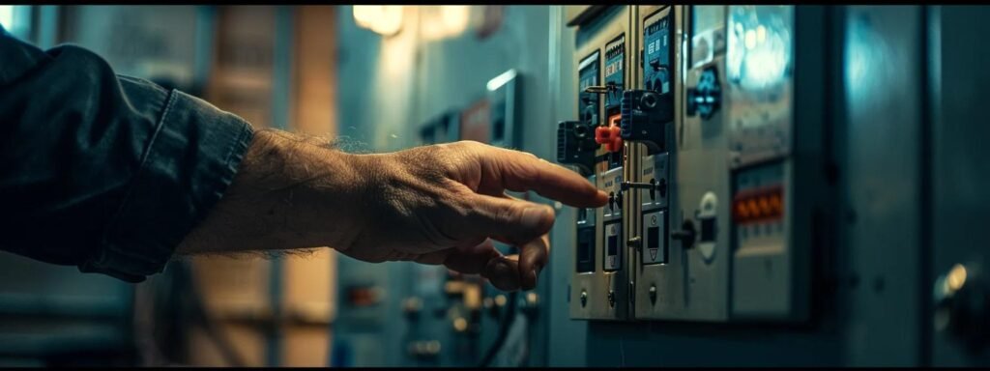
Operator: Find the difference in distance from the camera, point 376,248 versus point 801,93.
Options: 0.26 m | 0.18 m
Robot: 0.26 m
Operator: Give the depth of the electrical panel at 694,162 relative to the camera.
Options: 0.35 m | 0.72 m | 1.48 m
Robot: 1.48 m
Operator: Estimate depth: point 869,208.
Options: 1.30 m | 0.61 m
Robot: 1.30 m
